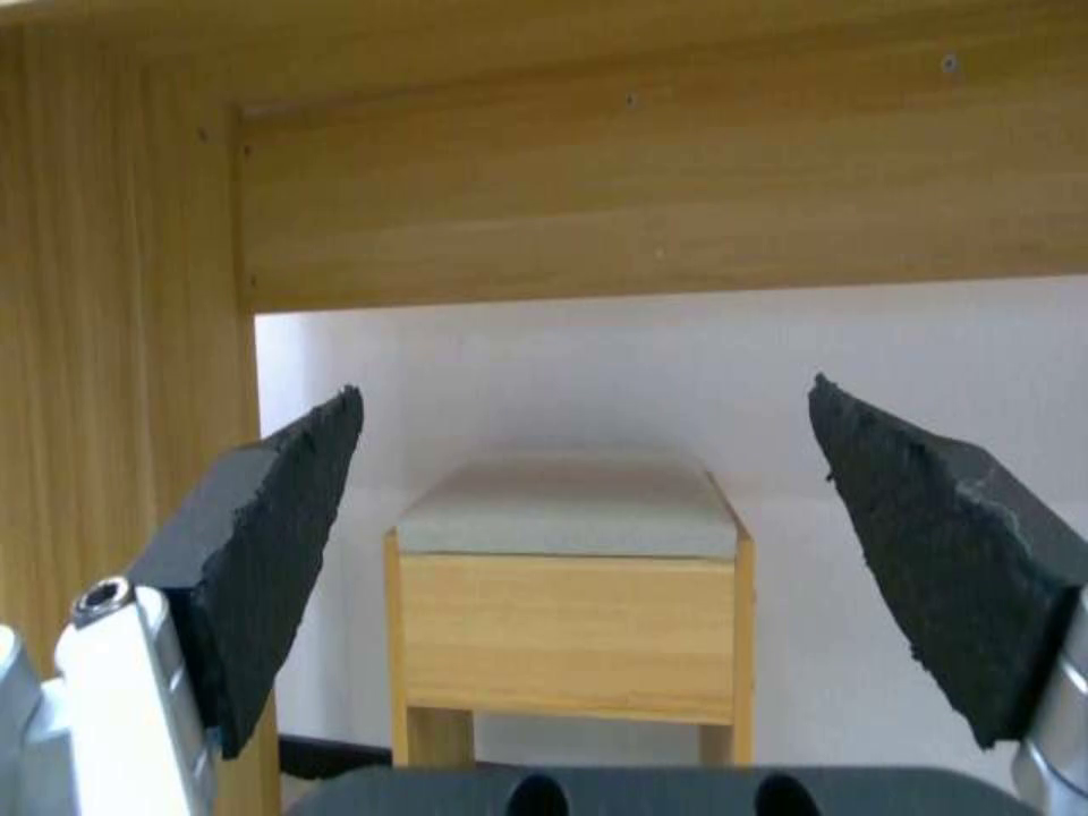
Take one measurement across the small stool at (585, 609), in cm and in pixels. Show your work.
Actual size ≈ 34.3 cm
Edge pixels: (388, 611), (753, 608)
Apparent size = sqrt((753 - 388)^2 + (611 - 608)^2) = 365 px
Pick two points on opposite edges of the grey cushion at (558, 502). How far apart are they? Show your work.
Actual size ≈ 30.4 cm
Edge pixels: (421, 499), (725, 507)
Apparent size = sqrt((725 - 421)^2 + (507 - 499)^2) = 304 px
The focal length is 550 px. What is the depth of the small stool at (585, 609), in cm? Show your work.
Distance from the camera = focal length * actual size / apparent size = 550 * 34.3 / 365 = 51.7 cm
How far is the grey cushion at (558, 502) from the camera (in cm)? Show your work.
Distance from the camera = focal length * actual size / apparent size = 550 * 30.4 / 304 = 55.0 cm
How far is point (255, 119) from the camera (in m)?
0.73
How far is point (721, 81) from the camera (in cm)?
61.8
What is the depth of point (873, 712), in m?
0.72
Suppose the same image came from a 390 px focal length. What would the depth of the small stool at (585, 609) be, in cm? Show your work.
Distance from the camera = focal length * actual size / apparent size = 390 * 34.3 / 365 = 36.6 cm
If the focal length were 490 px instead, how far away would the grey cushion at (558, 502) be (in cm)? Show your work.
Distance from the camera = focal length * actual size / apparent size = 490 * 30.4 / 304 = 49.0 cm
